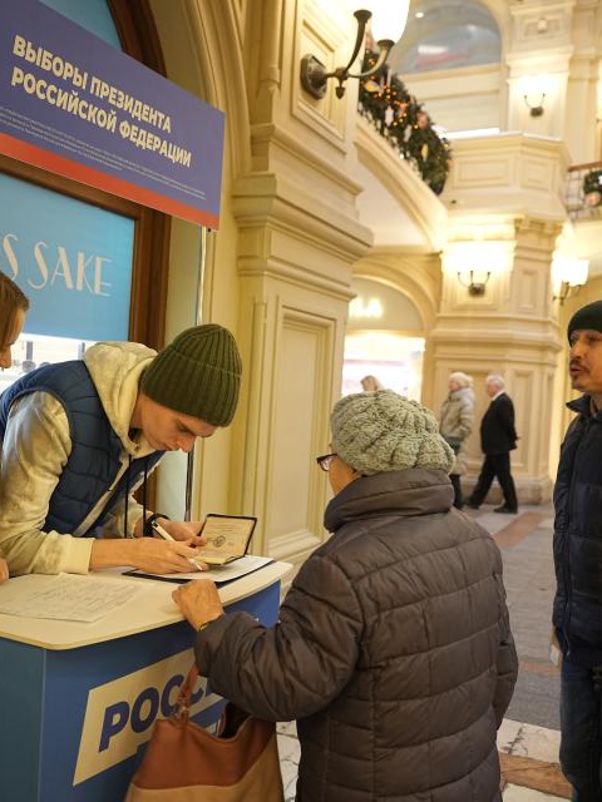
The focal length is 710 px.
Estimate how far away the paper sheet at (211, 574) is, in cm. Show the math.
Edge pixels: (128, 576), (271, 558)
True span ≈ 36.9 cm
Span in pixels = sqrt((271 - 128)^2 + (576 - 558)^2) = 144 px
Depth = focal length * true span / span in pixels = 710 * 36.9 / 144 = 181.9 cm
